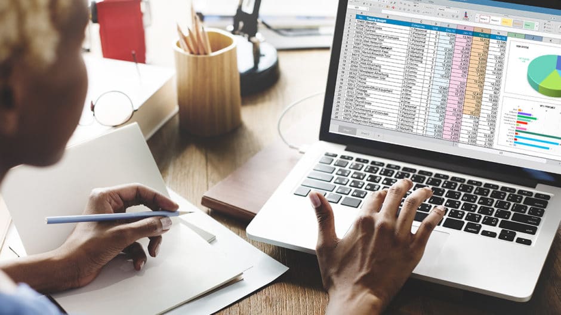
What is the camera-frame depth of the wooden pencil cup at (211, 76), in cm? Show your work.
Edges: (207, 29), (215, 136)
Physical size parallel to the image plane ≈ 21.5 cm
Size in pixels = √((215 − 207)² + (136 − 29)²) = 107 px
Focal length ≈ 550 px
Distance from the camera = focal length × physical size ÷ size in pixels = 550 × 21.5 ÷ 107 = 110.5 cm
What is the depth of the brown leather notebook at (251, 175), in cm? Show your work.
Edges: (221, 213), (288, 146)
Physical size parallel to the image plane ≈ 16.6 cm
Size in pixels = √((288 − 221)² + (213 − 146)²) = 95 px
Distance from the camera = focal length × physical size ÷ size in pixels = 550 × 16.6 ÷ 95 = 96.1 cm
